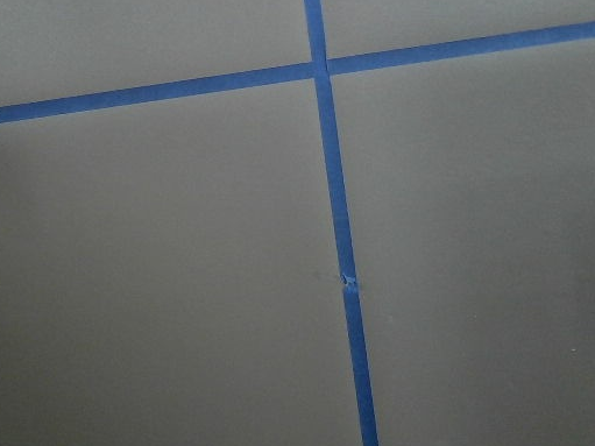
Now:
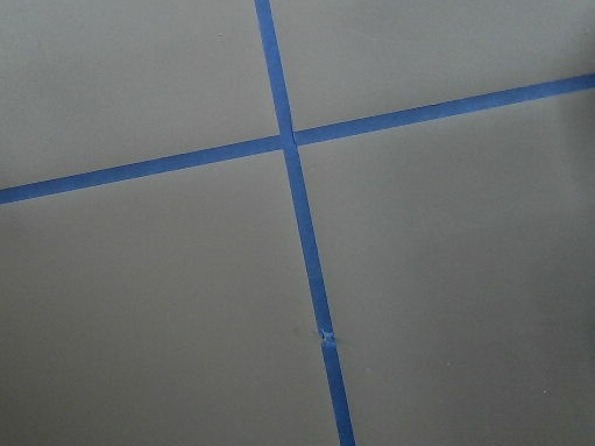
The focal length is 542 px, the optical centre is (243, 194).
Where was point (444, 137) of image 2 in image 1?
[489, 74]
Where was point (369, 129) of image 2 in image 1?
[409, 61]
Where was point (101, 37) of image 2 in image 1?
out of view
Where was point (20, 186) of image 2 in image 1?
[25, 104]
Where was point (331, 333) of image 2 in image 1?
[353, 278]
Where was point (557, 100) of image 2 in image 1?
out of view
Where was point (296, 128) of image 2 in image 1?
[330, 56]
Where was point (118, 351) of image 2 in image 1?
[125, 286]
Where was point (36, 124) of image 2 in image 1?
[45, 36]
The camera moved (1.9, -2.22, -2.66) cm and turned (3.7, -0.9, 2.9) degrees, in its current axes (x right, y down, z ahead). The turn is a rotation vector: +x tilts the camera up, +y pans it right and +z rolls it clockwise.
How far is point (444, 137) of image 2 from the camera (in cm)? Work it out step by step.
In image 1: (489, 74)
Lens distortion: small
With the camera's turn undone = (489, 74) rotated by (-3.7, 0.9, -2.9) degrees = (491, 97)
Parallax in x = 491 - 444 = 47 px
Pixels from centre = 491 - 243 = 248 px
Depth = (focal length · move right - pixels from centre · move ahead) / parallax = (542 · 1.9 - 248 · (-2.66)) / 47 = (1029.8 - (-659.68)) / 47 = 1689.48 / 47 = 35.9 cm
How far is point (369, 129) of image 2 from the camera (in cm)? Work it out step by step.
In image 1: (409, 61)
Lens distortion: small
With the camera's turn undone = (409, 61) rotated by (-3.7, 0.9, -2.9) degrees = (410, 89)
Parallax in x = 410 - 369 = 41 px
Pixels from centre = 410 - 243 = 167 px
Depth = (focal length · move right - pixels from centre · move ahead) / parallax = (542 · 1.9 - 167 · (-2.66)) / 41 = (1029.8 - (-444.22)) / 41 = 1474.02 / 41 = 36.0 cm
